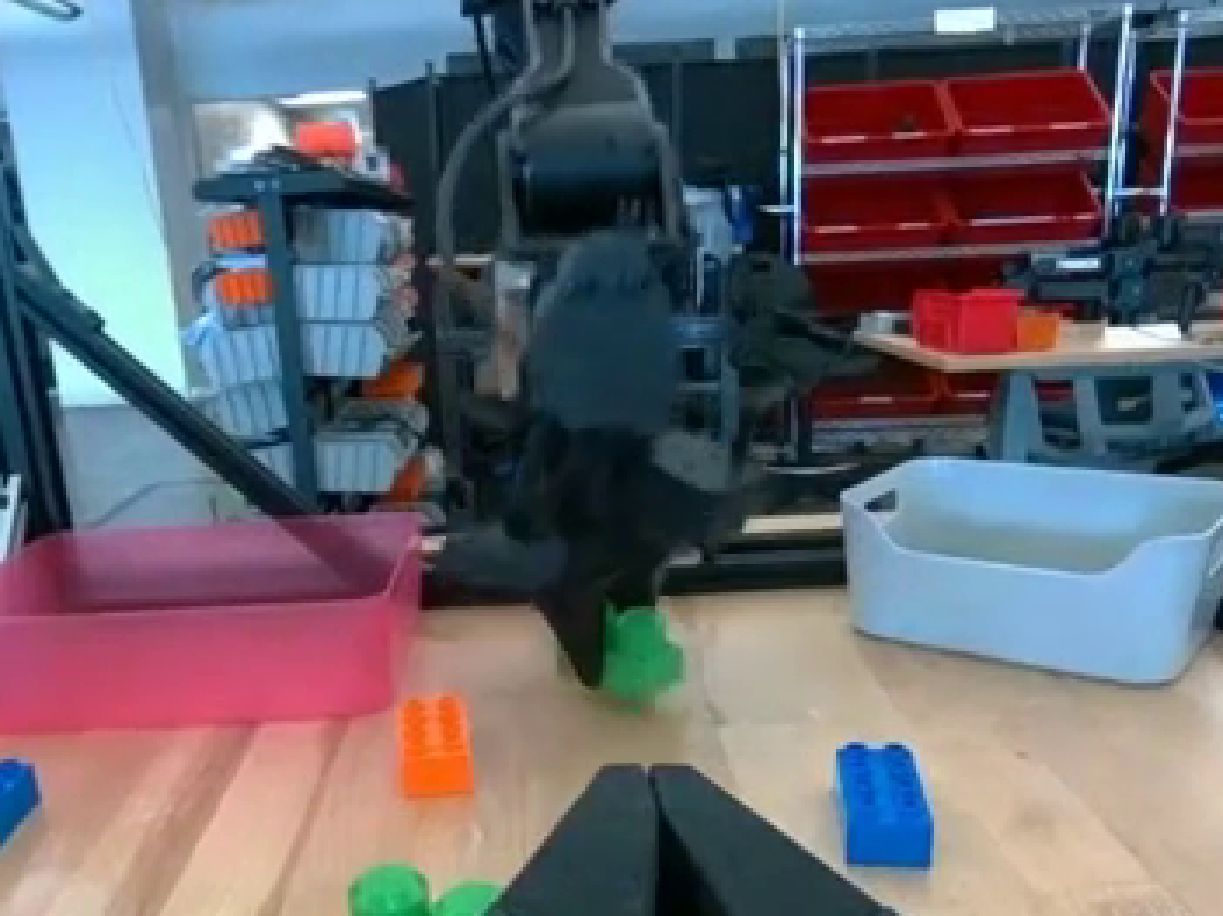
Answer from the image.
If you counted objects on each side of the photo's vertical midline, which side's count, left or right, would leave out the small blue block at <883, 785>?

Left

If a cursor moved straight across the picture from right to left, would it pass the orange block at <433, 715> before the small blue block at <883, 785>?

No

